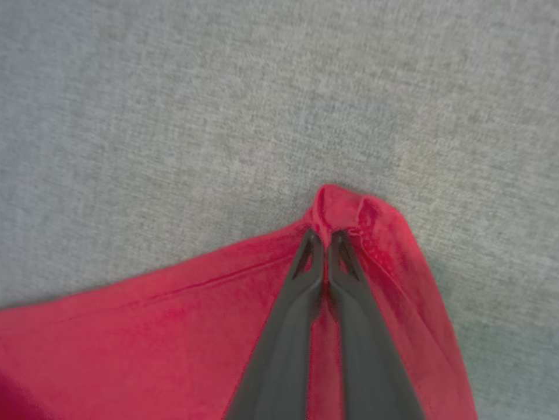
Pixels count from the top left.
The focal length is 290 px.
| lens-to-point (299,104) distance | 0.09 m |
| sensor-to-point (119,210) distance | 0.11 m |
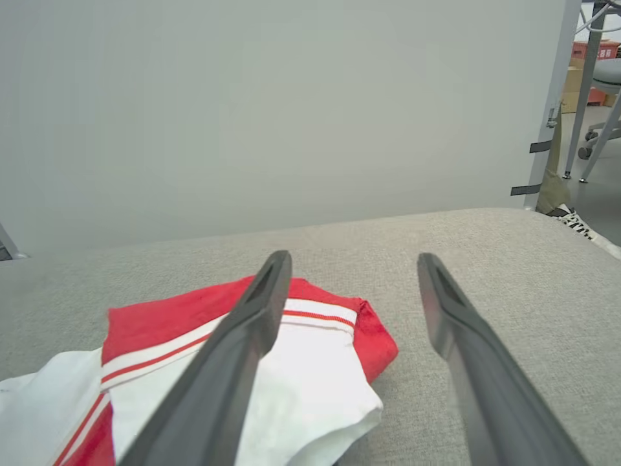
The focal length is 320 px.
| lens-to-point (95,324) distance | 0.31 m |
| sensor-to-point (16,217) distance | 0.73 m |
